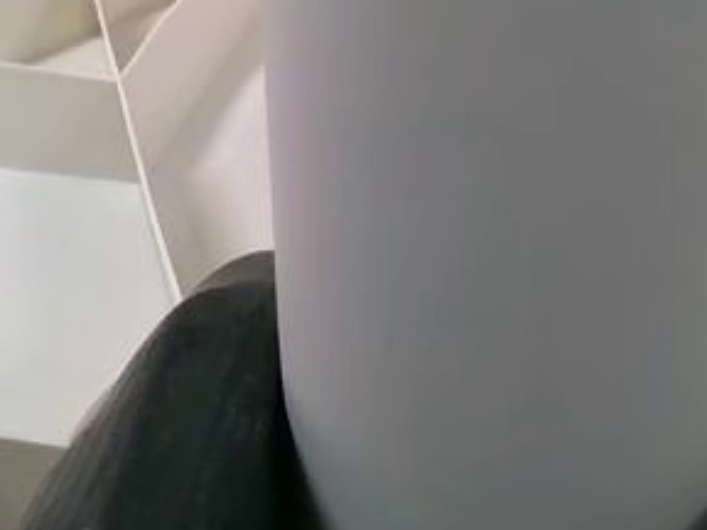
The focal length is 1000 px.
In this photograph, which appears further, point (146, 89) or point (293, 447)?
point (146, 89)

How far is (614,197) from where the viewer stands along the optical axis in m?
0.051

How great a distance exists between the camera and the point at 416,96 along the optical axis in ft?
0.170

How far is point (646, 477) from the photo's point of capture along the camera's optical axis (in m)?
0.059

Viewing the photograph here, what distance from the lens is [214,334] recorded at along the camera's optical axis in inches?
2.67

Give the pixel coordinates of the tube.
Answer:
[585, 106]

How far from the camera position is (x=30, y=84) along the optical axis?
0.973ft

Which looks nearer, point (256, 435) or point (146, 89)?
point (256, 435)

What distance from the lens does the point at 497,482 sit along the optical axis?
0.059m

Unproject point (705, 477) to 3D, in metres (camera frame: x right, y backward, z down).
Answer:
(0.022, -0.062, 0.013)

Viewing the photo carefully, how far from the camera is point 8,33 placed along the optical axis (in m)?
0.345

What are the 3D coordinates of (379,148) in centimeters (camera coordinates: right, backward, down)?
(0.1, -5.3, -0.6)

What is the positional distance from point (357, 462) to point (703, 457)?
0.070 ft

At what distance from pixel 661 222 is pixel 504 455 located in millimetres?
16

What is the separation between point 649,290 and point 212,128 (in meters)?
0.295

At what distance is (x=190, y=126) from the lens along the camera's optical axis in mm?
337
